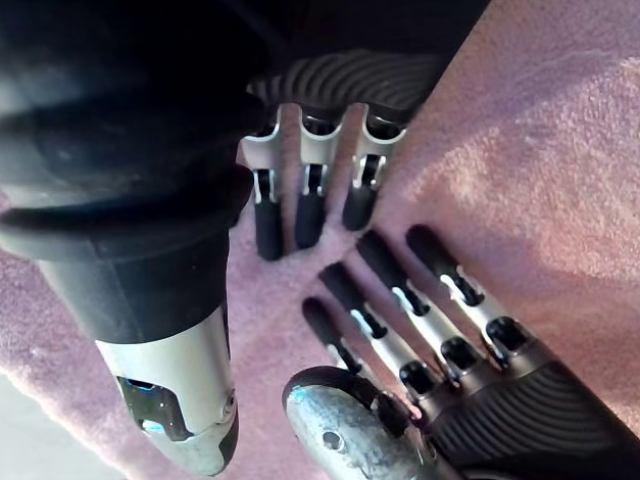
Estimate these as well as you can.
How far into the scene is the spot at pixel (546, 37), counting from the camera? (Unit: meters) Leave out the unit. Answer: 0.14
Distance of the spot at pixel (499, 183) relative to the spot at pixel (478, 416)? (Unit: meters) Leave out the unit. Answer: 0.11
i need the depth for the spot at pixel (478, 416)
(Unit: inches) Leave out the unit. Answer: 4
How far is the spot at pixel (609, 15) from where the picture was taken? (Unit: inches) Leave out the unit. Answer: 5
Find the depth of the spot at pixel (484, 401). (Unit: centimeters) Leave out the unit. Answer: 11
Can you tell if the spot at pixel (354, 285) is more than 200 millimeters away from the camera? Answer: No.
